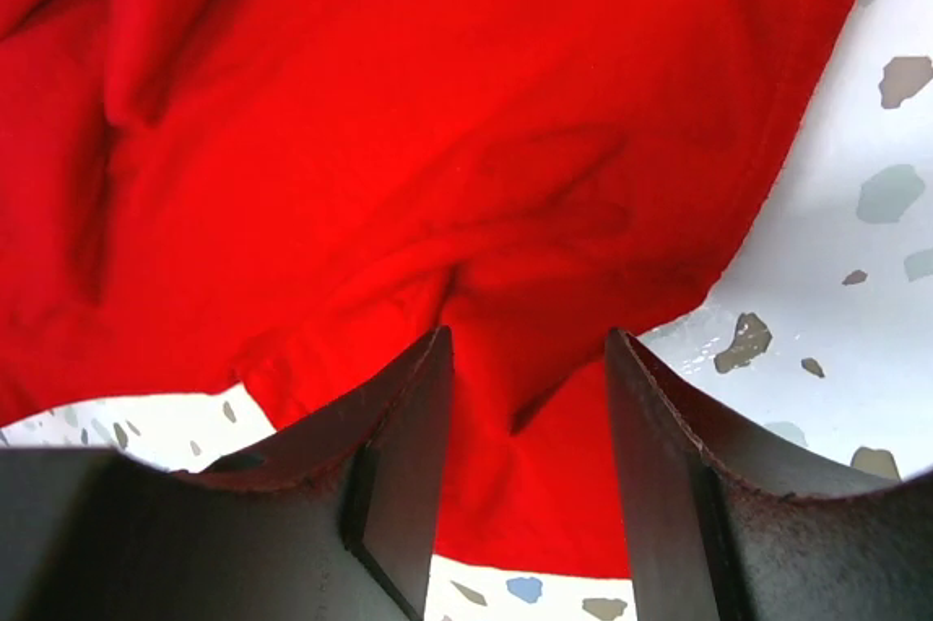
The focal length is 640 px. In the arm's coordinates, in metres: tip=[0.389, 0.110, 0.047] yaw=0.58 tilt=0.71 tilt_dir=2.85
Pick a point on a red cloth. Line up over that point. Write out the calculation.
Red cloth: pixel (327, 112)
Going straight down, the gripper lands at: (581, 301)
Error right in the picture ≈ -0.085 m
Error up in the picture ≈ 0.046 m
Picture right, in the arm's axes = (cos(yaw), sin(yaw)) = (cos(0.58), sin(0.58)) = (0.836, 0.548)
Picture up, in the arm's axes = (-sin(yaw), cos(yaw)) = (-0.548, 0.836)
Move = error right × picture right + error up × picture up = -0.085 × (0.836, 0.548) + 0.046 × (-0.548, 0.836) = (-0.096, -0.008) m
New position = tip + move = (0.389, 0.110) + (-0.096, -0.008) = (0.293, 0.102) m
Length of the move = √((-0.096)² + (-0.008)²) = 0.096 m
Lined up before moving (within 0.02 m)? 0.096 ≥ 0.02, so no
